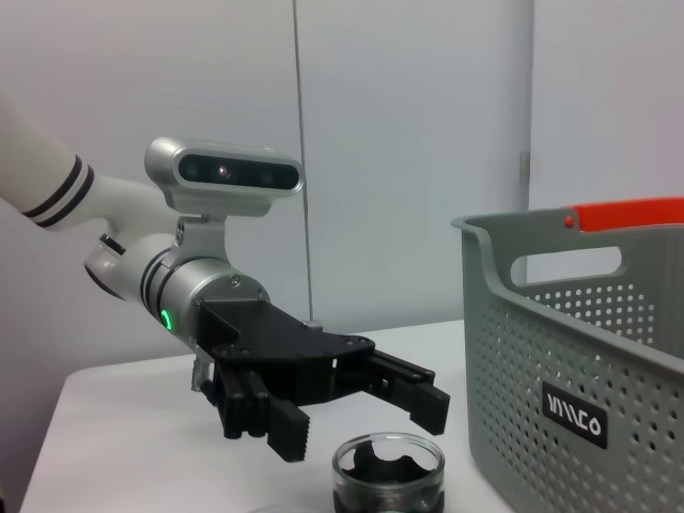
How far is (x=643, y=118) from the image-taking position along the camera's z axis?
0.672 metres

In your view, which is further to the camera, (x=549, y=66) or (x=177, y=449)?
(x=549, y=66)

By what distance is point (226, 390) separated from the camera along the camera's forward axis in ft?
1.063

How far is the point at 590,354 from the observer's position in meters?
0.348

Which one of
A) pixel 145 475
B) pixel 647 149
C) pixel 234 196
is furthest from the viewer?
pixel 647 149

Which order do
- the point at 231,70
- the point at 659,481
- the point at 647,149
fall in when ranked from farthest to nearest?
the point at 231,70 → the point at 647,149 → the point at 659,481

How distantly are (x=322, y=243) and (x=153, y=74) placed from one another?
288 millimetres

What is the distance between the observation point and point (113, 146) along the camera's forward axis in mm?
747

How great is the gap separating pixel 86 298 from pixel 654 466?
644 millimetres

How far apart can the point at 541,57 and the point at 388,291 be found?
36.3 centimetres

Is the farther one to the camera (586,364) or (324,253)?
(324,253)

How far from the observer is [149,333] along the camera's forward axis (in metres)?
0.799

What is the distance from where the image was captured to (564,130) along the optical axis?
802 mm

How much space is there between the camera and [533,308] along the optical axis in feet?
1.272

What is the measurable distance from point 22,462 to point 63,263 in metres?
0.248

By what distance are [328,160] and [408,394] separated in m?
0.511

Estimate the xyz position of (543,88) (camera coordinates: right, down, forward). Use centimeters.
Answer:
(24.9, -21.9, 83.6)

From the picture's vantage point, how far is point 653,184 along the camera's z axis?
0.668m

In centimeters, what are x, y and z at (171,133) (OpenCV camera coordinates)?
(-20.9, -14.8, 76.5)

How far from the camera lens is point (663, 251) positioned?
57.3 cm

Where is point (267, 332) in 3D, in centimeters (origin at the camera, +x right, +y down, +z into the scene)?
(-4.8, 4.4, 38.4)

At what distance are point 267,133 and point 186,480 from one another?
1.437 feet

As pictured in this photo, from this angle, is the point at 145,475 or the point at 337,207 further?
the point at 337,207
